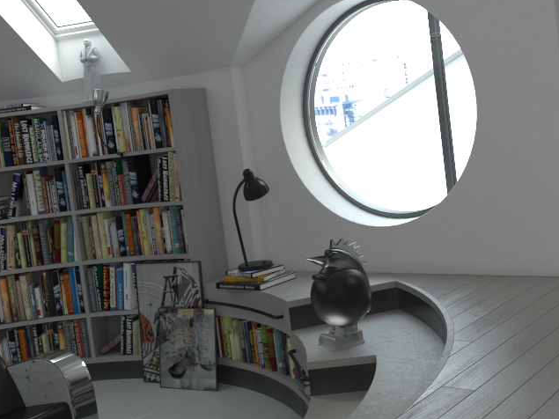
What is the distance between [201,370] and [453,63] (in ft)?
123

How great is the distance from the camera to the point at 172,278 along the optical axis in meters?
5.53

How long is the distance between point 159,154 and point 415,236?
82.8 inches

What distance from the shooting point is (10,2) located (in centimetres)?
535

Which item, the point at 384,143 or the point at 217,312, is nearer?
the point at 217,312

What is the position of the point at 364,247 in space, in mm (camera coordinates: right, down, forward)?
(552, 249, 5093)

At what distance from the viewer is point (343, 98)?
117ft

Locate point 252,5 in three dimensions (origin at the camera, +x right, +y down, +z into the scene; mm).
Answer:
(-164, -1226, 4655)

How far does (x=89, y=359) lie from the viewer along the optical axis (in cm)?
590

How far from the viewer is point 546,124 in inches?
165

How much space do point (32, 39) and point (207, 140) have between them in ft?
4.72

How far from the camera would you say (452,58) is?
4041 centimetres

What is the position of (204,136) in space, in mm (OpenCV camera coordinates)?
(-534, -520, 5579)

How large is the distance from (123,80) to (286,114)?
134 cm

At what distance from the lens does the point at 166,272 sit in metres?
5.55

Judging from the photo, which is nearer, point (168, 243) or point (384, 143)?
point (168, 243)

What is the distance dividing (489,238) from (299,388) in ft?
4.59

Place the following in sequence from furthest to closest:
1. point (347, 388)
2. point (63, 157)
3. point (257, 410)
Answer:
point (63, 157) → point (257, 410) → point (347, 388)

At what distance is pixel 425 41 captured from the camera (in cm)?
3504

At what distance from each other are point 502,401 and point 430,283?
1963 millimetres

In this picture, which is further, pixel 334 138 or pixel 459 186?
pixel 334 138

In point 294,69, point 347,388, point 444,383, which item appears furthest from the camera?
point 294,69

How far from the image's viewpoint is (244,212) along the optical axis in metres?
5.55
